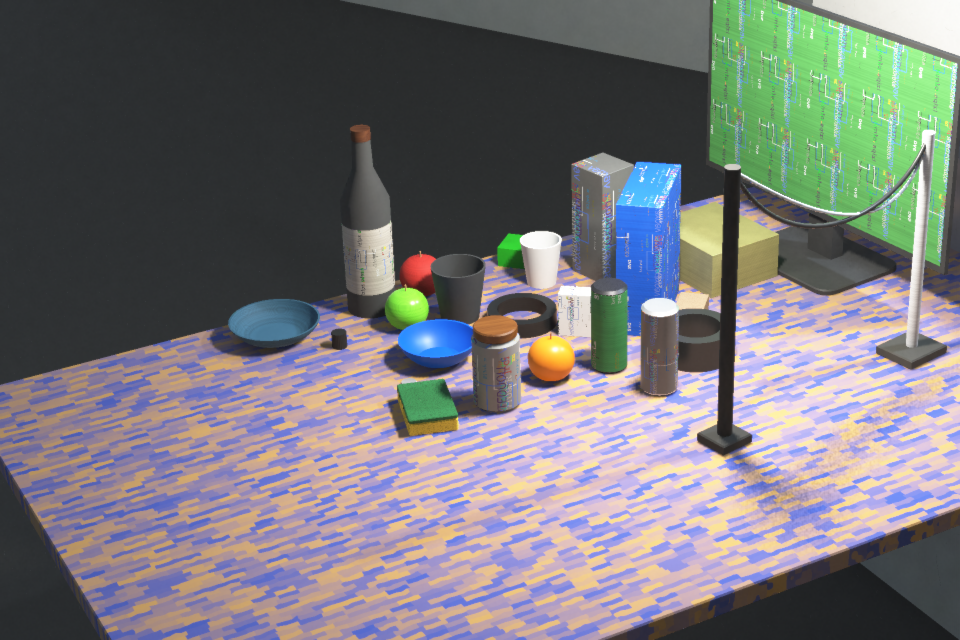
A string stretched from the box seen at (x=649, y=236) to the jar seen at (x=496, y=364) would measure 0.3 metres.
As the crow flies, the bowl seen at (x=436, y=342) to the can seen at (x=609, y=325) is 0.3 metres.
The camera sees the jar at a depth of 2.6 metres.
